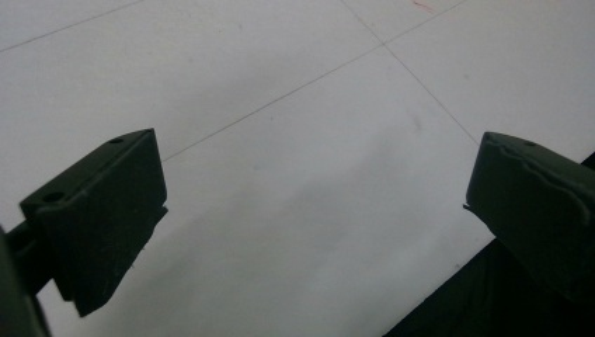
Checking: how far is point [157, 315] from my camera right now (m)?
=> 0.104 m
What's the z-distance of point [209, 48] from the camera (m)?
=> 0.151 m
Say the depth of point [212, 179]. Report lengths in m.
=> 0.125 m
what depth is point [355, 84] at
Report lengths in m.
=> 0.151 m
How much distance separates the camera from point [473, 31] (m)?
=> 0.173 m
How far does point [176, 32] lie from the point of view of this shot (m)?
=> 0.153 m
